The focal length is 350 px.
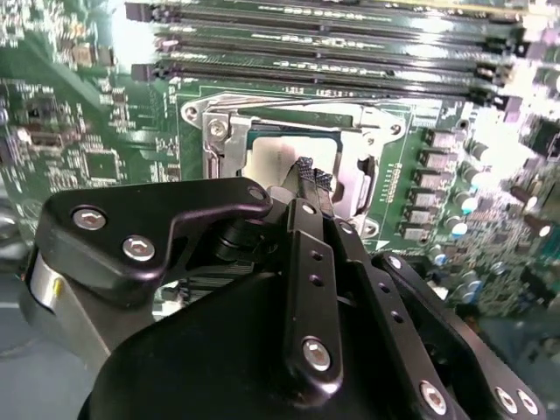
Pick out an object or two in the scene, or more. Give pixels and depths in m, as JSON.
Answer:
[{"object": "green board", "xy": [79, 131], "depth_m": 0.161}, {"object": "socket", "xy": [289, 131], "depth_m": 0.157}, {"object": "chip", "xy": [267, 162], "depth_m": 0.162}]

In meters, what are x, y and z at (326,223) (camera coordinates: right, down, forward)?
(0.017, 0.006, 0.126)

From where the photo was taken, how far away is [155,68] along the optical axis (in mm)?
134

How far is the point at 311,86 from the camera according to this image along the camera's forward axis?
0.150m

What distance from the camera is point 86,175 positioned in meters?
0.172

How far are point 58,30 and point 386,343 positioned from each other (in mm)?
165

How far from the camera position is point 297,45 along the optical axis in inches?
5.56

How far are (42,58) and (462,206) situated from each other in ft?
0.669

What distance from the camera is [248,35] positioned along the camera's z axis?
0.139 metres

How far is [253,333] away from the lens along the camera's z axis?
0.070 m

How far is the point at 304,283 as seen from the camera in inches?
3.10

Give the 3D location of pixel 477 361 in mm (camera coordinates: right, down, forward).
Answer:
(49, 38, 85)

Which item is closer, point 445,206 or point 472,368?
point 472,368

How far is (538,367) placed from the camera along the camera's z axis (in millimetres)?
180

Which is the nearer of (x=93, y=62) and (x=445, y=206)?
(x=93, y=62)

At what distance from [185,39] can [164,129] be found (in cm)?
4.1

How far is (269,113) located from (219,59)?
1.20 inches

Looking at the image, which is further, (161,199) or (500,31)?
(500,31)
